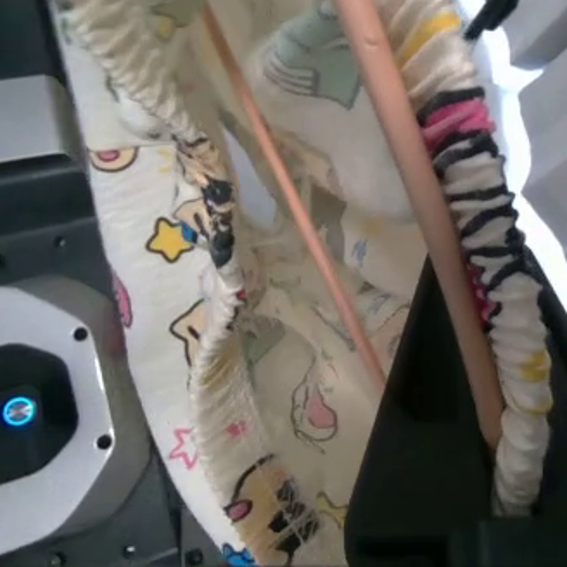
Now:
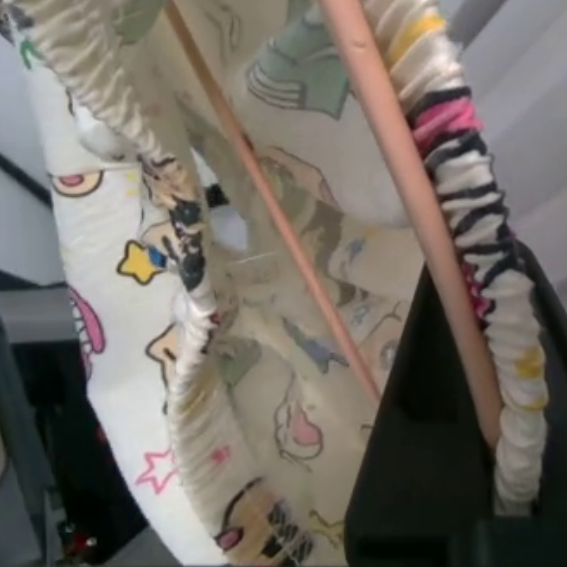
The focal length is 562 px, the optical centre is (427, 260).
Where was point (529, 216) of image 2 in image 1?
out of view
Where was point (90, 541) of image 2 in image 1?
hidden
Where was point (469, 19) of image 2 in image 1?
out of view
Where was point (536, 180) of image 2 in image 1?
out of view
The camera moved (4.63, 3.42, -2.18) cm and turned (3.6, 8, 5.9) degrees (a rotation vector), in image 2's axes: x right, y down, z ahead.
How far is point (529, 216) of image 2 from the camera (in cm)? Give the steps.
In image 1: out of view, so can't triangulate
Depth by eye ~ 112.2 cm
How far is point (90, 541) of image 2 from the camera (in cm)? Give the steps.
In image 1: hidden, so can't triangulate
Depth by eye ~ 69.9 cm
